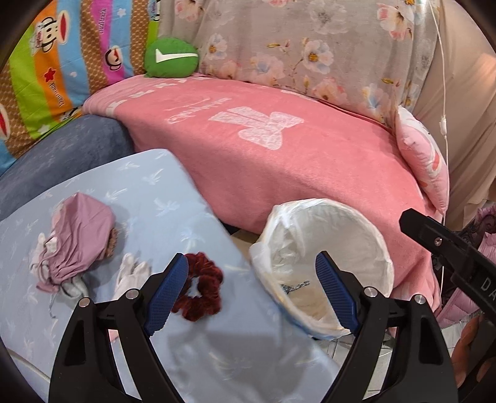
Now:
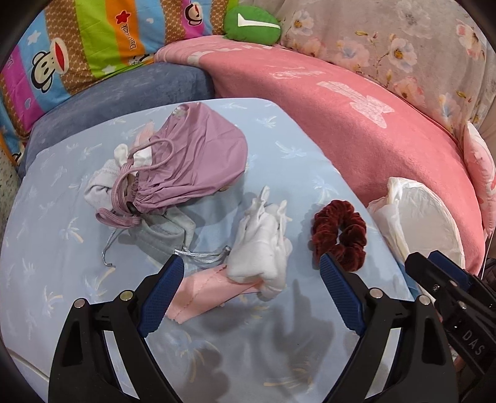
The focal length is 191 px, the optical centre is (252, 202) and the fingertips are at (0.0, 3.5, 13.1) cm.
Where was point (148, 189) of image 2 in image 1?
[55, 270]
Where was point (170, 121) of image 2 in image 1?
[61, 214]
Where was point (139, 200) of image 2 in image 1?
[53, 276]
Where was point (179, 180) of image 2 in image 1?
[69, 261]
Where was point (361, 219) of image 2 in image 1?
[214, 267]
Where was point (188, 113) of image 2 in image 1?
[65, 210]
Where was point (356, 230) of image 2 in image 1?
[202, 281]
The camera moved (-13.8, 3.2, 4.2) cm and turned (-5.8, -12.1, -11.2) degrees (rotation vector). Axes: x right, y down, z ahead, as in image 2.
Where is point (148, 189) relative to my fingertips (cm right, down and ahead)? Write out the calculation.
Match in image 1: (55, 270)
Lens distortion: too large to triangulate
Depth by eye ≈ 13.7 cm
Right of the camera ≈ -8.3 cm
Down from the camera ≈ -1.0 cm
Offset = (right, down, depth) − fingertips = (-8.3, -1.0, 13.7) − (0.0, 3.5, 13.1) = (-8.3, -4.5, 0.6) cm
Between the fingers? no
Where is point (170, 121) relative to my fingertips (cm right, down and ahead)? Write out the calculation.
Match in image 1: (61, 214)
Lens distortion: large, but it mostly cancels out here
Corrected for the turn = (61, 214) rotated by (5.8, 12.1, 11.2) degrees = (130, 166)
Disparity in y = 166 − 121 = 45 px
Pixels from centre = 166 − 202 = -36 px
Depth = (focal length × move down − pixels from centre × move ahead) ÷ disparity = (191 × 3.2 − (-36) × 4.2) ÷ 45 = (611.2 − (-151.2)) ÷ 45 = 762.4 ÷ 45 = 16.9 cm
Right of the camera ≈ -8.3 cm
Down from the camera ≈ -8.2 cm
Offset = (right, down, depth) − fingertips = (-8.3, -8.2, 16.9) − (0.0, 3.5, 13.1) = (-8.3, -11.7, 3.8) cm
Between the fingers? no
